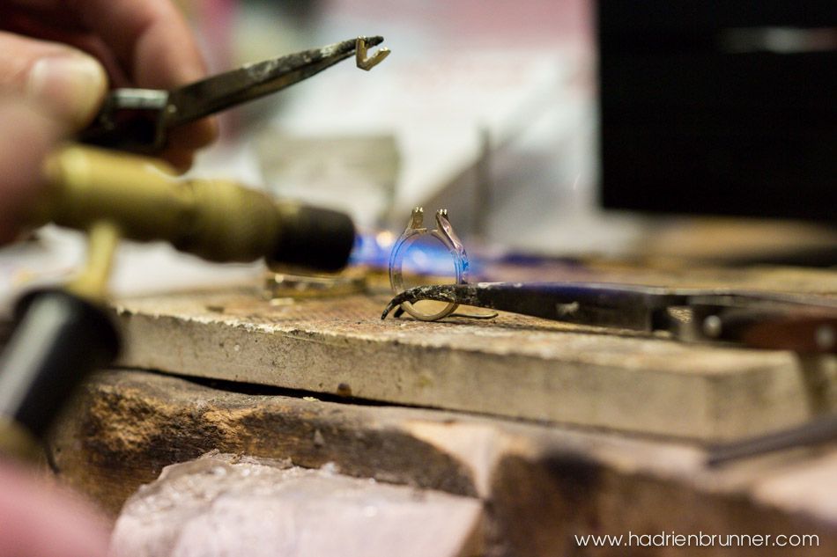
Input: Is the ring band more than 1.5 in wide, edge to edge? Return JSON.
Output: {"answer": false}
Input: How wide does the hand have to open to take the black sleeve on torch at (315, 239), in inches? Return JSON.
Output: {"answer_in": 0.6}
Input: What's the end-to-end length of the ring band, in inches? Return JSON.
Output: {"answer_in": 1.0}
